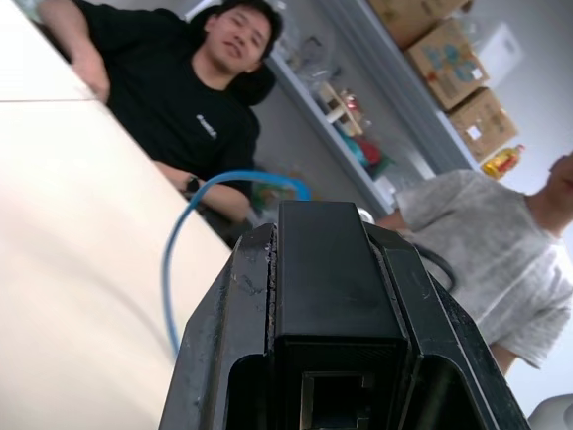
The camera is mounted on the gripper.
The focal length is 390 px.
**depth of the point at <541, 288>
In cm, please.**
About 106.7 centimetres.

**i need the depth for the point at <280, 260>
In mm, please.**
I'd estimate 69 millimetres.

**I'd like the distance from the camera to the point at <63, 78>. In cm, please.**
62.1 centimetres or so.

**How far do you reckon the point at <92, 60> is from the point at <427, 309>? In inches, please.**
Looks like 37.1 inches.

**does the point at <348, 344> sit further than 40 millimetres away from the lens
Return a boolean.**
True

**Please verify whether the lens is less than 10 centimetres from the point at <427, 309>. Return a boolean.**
True

